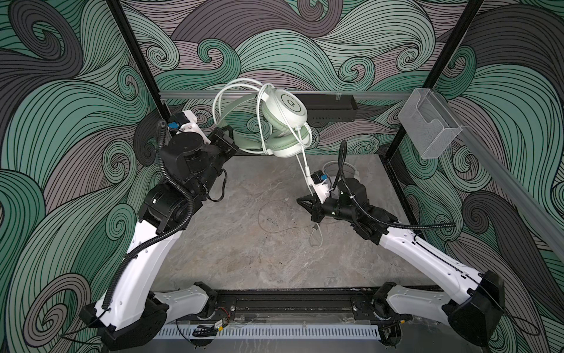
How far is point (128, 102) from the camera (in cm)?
82.2
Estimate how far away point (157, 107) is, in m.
1.01
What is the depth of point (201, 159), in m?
0.38
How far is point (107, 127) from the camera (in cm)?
71.0
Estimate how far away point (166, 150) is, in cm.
35.3
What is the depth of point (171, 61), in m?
0.89
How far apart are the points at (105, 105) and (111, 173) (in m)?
0.23
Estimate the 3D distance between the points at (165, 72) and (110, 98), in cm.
28.0
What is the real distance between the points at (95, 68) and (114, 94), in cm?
9.4
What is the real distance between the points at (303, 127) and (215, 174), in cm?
21.5
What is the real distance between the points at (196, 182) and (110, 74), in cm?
63.5
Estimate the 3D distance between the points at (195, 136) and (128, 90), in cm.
66.3
